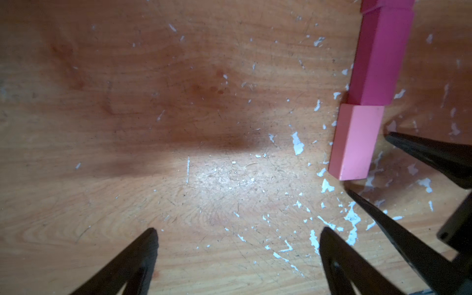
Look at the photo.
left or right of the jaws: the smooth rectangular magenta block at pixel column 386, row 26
Right
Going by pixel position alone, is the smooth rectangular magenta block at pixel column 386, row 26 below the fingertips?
No
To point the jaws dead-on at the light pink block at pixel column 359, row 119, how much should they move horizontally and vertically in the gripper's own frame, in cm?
9.5 cm right / 4.5 cm up
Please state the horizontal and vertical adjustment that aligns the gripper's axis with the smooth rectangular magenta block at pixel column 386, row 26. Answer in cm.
10.0 cm right / 10.4 cm up
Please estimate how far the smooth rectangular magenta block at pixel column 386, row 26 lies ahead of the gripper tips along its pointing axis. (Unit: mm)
About 70 mm
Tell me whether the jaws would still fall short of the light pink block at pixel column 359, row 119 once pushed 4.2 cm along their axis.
Yes
